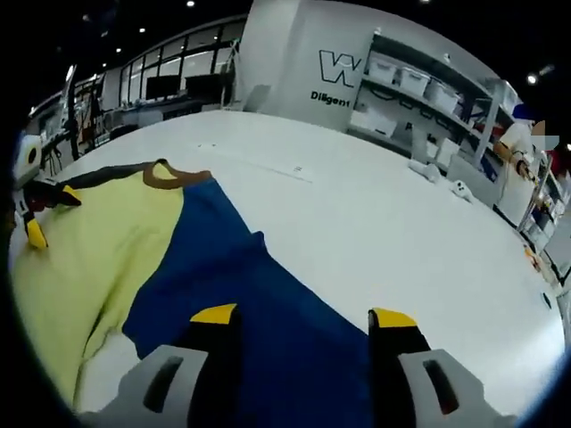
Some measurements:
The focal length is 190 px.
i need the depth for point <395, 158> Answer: 64.1 centimetres
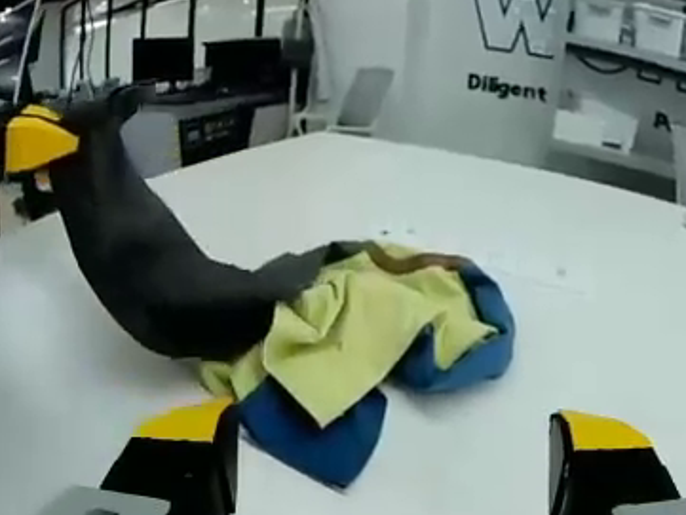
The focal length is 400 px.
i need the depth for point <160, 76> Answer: 250.7 centimetres
